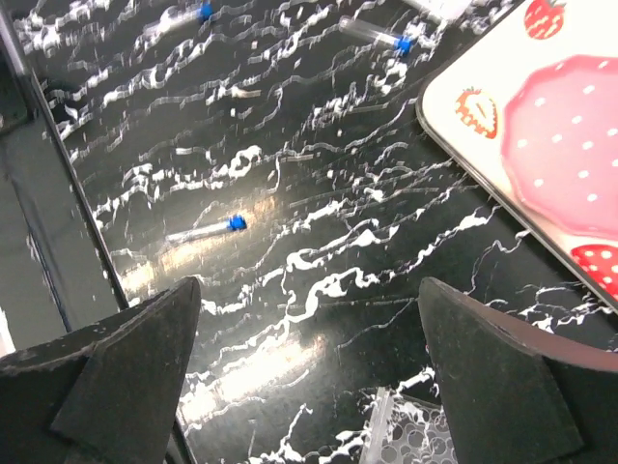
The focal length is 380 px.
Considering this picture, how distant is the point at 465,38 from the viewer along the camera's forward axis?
0.428m

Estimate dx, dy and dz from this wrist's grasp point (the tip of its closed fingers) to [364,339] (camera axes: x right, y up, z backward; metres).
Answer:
(0.053, -0.083, -0.224)

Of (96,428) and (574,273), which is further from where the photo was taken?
(574,273)

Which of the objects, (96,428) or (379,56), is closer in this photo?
(96,428)

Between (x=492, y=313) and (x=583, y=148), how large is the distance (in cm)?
37.3

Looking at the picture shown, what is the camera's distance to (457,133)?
39.9 centimetres

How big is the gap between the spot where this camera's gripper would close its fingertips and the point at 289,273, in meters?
0.245

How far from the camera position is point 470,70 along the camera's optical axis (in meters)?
0.410

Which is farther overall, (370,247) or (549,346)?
(370,247)

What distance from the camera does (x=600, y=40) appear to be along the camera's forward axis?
405mm

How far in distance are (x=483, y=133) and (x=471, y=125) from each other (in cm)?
1.5

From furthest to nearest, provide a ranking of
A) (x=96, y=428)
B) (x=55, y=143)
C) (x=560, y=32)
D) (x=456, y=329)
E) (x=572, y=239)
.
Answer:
(x=55, y=143), (x=560, y=32), (x=572, y=239), (x=456, y=329), (x=96, y=428)

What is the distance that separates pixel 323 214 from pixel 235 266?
108mm

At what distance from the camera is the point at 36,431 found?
0.062m

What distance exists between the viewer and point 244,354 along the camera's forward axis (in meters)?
0.380

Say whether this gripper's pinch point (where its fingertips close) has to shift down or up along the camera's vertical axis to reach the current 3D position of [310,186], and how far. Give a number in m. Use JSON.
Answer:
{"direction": "up", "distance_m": 0.073}

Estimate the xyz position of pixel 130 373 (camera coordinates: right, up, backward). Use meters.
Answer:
(-0.045, -0.034, -0.092)

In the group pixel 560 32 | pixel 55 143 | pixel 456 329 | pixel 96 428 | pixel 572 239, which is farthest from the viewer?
pixel 55 143

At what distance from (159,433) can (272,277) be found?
28.5cm

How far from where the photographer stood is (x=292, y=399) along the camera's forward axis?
36.8 cm

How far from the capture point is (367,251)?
0.390 m

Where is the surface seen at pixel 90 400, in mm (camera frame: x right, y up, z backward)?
(-45, -33, -75)

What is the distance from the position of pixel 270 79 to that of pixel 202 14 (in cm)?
12.6

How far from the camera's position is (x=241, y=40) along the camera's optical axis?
452mm

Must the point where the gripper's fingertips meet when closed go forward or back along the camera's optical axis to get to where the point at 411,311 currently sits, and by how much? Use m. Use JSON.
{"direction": "forward", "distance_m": 0.225}

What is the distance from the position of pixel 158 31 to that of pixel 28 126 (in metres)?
0.195

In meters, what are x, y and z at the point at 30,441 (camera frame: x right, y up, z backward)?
(-0.047, -0.034, -0.062)
